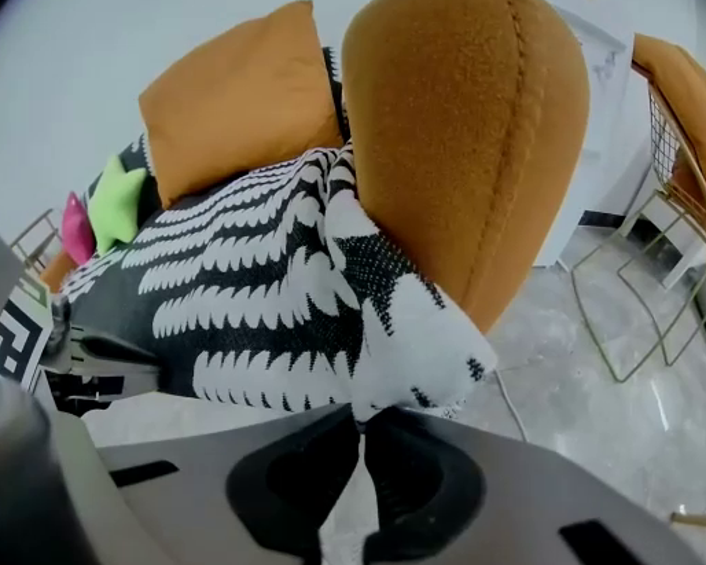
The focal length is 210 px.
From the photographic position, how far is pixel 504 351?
44.8 centimetres

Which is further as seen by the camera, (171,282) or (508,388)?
(508,388)

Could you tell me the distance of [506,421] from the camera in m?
0.341

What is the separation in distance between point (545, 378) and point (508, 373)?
4.26 inches

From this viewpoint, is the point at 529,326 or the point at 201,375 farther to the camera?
the point at 529,326

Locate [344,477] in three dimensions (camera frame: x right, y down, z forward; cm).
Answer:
(-0.6, 9.9, 8.0)

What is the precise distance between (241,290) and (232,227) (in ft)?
0.344

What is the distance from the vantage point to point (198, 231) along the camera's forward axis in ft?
0.942

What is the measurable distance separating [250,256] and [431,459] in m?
0.214

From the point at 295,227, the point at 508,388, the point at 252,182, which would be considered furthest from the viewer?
the point at 508,388

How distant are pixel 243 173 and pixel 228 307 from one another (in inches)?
15.98

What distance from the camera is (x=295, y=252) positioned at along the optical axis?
5.32 inches

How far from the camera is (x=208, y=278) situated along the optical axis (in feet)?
0.632

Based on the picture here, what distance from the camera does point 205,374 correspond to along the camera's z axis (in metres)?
0.147

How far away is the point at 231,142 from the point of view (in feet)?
1.234

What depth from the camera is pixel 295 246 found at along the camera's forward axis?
0.137m

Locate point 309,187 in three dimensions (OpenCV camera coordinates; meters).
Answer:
(-0.038, -0.084, 0.175)

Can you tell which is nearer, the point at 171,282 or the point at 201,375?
the point at 201,375

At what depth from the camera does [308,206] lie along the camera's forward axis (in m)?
0.155

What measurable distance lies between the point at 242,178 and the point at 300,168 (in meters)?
0.248

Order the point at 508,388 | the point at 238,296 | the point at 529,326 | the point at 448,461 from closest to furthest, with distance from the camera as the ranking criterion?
the point at 448,461 < the point at 238,296 < the point at 508,388 < the point at 529,326

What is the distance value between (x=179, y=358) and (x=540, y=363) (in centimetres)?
71.0

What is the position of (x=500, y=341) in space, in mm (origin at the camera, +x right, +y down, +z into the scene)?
(395, 153, 468)
